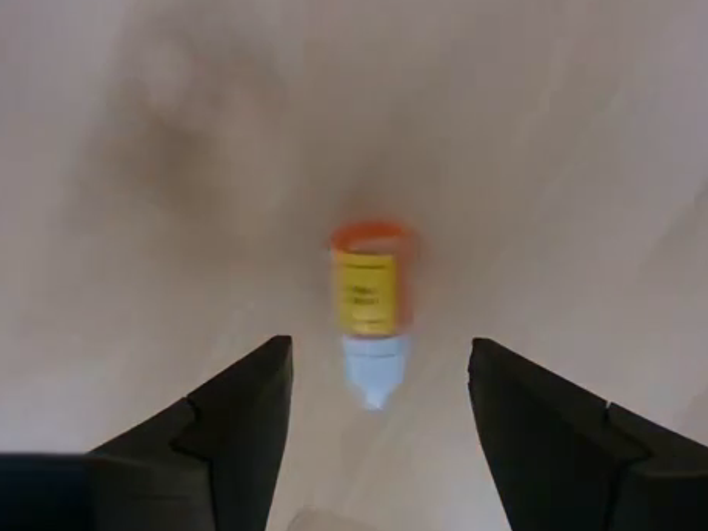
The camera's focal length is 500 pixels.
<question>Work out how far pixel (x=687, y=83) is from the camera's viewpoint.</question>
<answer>About 5.0 inches.</answer>
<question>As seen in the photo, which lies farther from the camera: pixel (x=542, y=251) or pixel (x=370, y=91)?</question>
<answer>Pixel (x=542, y=251).</answer>
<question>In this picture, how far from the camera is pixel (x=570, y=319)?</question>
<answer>About 5.9 inches.</answer>
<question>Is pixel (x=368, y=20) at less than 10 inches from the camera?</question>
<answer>Yes.</answer>
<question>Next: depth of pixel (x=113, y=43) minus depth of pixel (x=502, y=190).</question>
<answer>About -1.0 inches.</answer>
